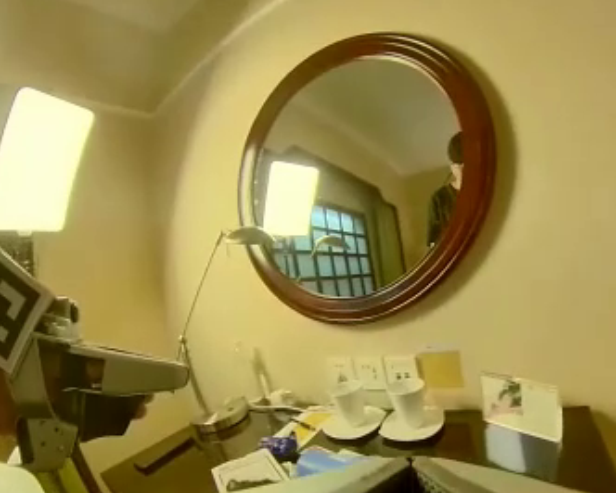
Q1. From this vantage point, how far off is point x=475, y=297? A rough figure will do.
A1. about 20 inches

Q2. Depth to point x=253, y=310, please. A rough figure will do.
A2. about 39 inches

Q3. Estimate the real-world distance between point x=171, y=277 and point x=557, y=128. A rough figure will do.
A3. about 60 inches

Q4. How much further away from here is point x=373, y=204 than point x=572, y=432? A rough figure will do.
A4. about 17 inches

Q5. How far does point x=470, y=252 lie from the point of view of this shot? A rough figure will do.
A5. about 21 inches

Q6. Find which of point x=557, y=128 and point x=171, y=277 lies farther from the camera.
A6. point x=171, y=277

